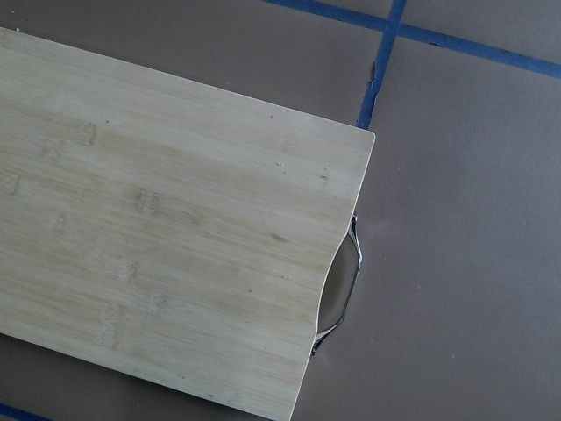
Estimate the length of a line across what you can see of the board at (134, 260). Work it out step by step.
Physical size ≈ 24.2 cm
Endpoints: (104, 366), (188, 81)
Apparent size = √((188 − 104)² + (366 − 81)²) = 297 px
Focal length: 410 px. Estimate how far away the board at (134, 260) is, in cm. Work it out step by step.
Distance = focal length × physical size / apparent size = 410 × 24.2 / 297 = 33.4 cm
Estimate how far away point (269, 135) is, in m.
0.320
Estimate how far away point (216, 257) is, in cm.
32.4
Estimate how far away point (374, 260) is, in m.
0.327
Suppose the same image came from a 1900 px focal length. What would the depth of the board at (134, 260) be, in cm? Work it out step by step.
Distance = focal length × physical size / apparent size = 1900 × 24.2 / 297 = 154.8 cm
